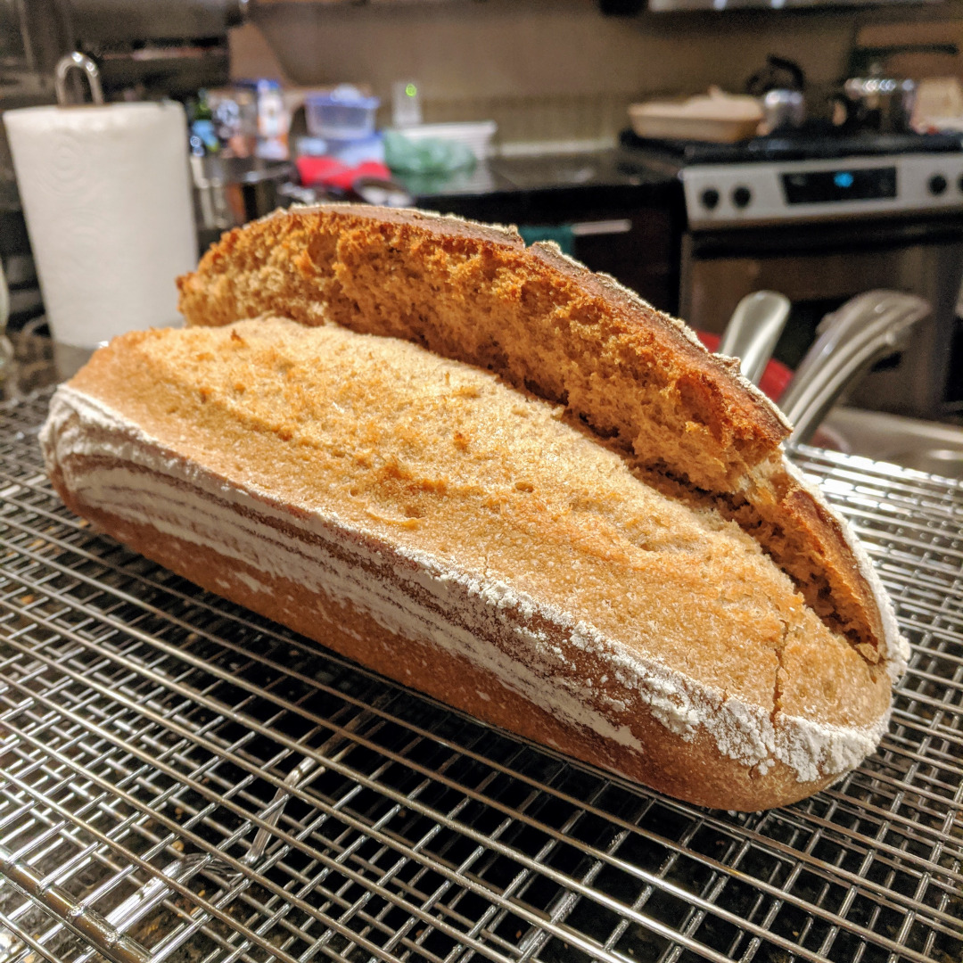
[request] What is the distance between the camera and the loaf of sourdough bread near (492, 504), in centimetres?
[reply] 33.2 centimeters
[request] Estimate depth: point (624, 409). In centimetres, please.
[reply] 34.5 centimeters
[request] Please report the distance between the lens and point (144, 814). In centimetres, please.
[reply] 32.1 centimeters
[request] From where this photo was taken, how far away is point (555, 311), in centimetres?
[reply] 34.8 centimeters
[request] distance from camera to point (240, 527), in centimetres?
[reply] 35.4 centimeters
